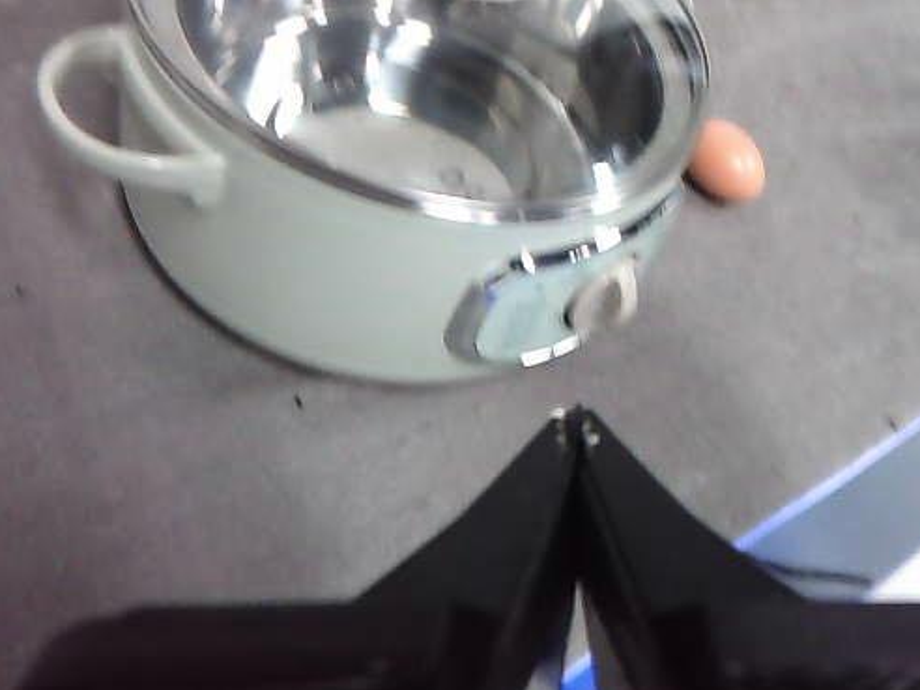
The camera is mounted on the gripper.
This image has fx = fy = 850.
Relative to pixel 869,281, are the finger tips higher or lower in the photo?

lower

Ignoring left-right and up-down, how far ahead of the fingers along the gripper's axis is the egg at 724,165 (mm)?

410 millimeters

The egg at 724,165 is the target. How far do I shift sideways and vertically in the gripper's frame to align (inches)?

3.7 inches right, 2.2 inches down

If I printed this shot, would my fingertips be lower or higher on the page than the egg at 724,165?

lower

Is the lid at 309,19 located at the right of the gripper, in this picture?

no

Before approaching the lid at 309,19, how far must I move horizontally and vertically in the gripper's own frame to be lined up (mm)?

129 millimeters left, 40 millimeters up

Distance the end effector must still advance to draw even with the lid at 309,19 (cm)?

31.4 centimeters

